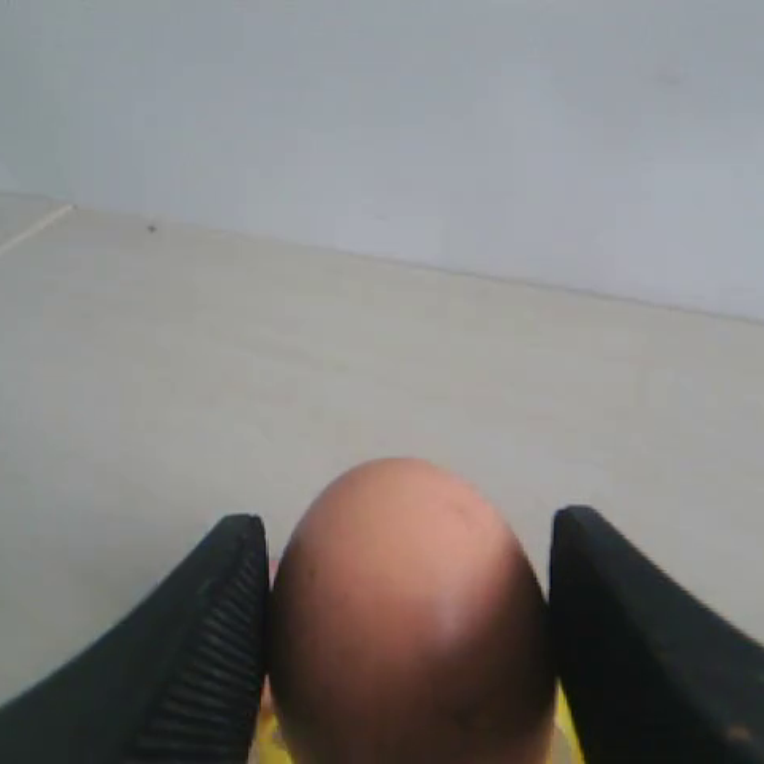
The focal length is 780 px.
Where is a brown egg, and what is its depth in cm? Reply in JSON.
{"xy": [411, 656], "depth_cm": 9.8}
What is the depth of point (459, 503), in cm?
11.4
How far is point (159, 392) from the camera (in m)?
0.44
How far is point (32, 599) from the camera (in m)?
0.34
